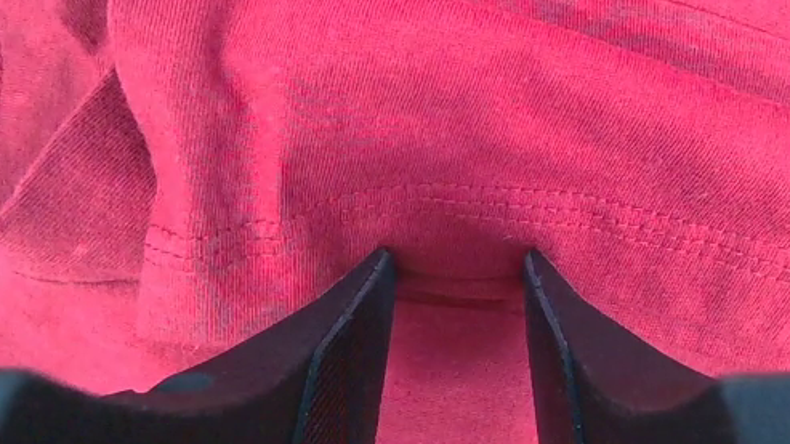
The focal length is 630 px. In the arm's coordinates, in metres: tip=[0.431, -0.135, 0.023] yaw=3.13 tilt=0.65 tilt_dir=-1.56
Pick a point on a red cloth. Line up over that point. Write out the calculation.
Red cloth: pixel (664, 47)
Going straight down, the gripper lands at: (455, 261)
Error right in the image ≈ 0.048 m
Error up in the image ≈ 0.051 m
Image right, in the arm's axes = (cos(yaw), sin(yaw)) = (cos(3.13), sin(3.13)) = (-1.000, 0.012)
Image up, in the arm's axes = (-sin(yaw), cos(yaw)) = (-0.012, -1.000)
Move = error right × image right + error up × image up = 0.048 × (-1.000, 0.012) + 0.051 × (-0.012, -1.000) = (-0.049, -0.050) m
Target = tip + move = (0.431, -0.135) + (-0.049, -0.050) = (0.382, -0.185) m
Length of the move = √((-0.049)² + (-0.050)²) = 0.070 m
Lined up to begin with (within 0.02 m)? 0.070 ≥ 0.02, so no
